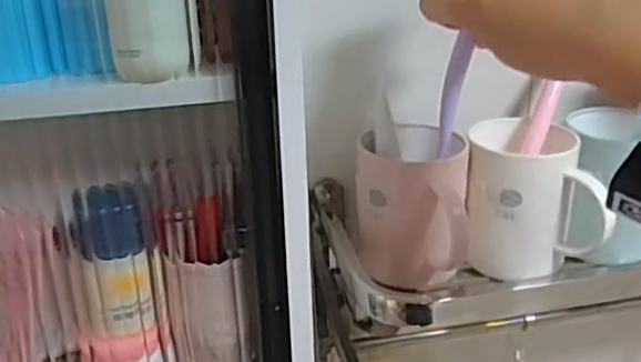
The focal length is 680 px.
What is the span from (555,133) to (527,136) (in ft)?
0.07

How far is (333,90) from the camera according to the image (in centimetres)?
50.1

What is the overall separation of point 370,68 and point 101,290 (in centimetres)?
24.4

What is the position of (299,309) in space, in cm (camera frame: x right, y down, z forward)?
(-1.3, 8.3, 43.5)

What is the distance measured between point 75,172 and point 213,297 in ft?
0.45

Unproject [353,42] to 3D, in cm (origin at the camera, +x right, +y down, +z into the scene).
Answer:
(2.4, -10.1, 49.4)

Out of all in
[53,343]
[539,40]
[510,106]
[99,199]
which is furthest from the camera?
[510,106]

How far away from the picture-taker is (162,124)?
47.4cm

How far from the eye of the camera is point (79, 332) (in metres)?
0.42

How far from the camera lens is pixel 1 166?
0.47 meters

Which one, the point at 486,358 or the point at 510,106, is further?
the point at 486,358

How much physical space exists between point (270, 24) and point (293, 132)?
0.06m

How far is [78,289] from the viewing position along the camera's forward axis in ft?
1.36

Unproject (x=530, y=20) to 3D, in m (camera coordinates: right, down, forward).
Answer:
(0.100, -0.077, 0.323)

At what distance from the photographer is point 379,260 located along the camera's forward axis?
19.15 inches

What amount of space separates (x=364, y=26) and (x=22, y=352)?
0.32m

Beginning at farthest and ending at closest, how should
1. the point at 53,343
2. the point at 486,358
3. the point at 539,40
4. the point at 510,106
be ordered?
the point at 486,358 > the point at 510,106 > the point at 53,343 > the point at 539,40

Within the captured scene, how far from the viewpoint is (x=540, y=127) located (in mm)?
507

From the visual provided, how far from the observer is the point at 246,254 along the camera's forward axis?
42.1 centimetres

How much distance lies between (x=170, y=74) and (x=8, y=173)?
0.591 feet

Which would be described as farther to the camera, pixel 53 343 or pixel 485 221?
pixel 485 221

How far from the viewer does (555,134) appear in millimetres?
508

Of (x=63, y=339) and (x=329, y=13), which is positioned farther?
(x=329, y=13)
